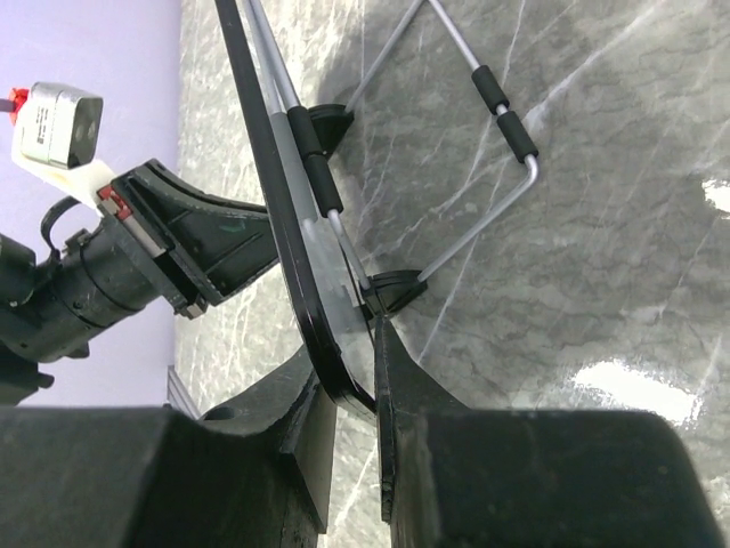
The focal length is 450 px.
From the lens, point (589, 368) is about 20.0 centimeters away.
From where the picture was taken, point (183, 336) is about 81.3 centimeters away.
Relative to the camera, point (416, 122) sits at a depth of 28.8 centimeters.
